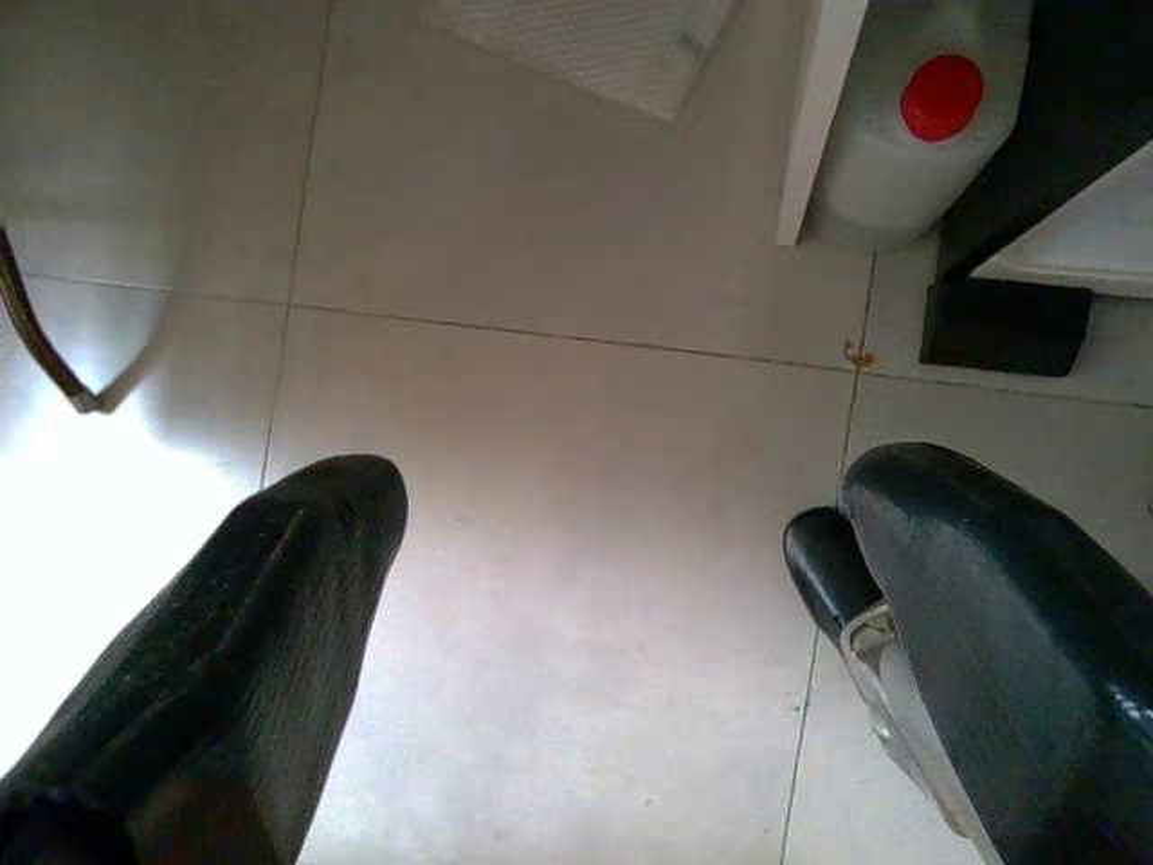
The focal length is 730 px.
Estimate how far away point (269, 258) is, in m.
0.692
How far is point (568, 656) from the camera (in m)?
0.646
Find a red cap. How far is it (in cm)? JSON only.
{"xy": [937, 100], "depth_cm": 40.3}
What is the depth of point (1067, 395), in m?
0.579
